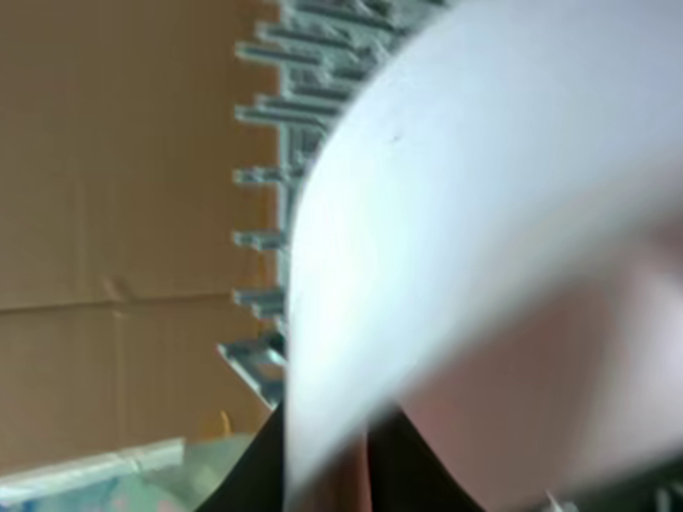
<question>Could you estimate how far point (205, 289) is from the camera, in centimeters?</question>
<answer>~59.6cm</answer>
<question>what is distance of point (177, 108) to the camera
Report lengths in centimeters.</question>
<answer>~53.7cm</answer>
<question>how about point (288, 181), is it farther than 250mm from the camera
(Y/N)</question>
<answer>Y</answer>
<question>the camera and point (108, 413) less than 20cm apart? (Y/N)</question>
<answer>N</answer>
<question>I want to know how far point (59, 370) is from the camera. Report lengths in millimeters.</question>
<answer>~525mm</answer>
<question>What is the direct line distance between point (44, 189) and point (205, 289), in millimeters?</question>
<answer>~214mm</answer>
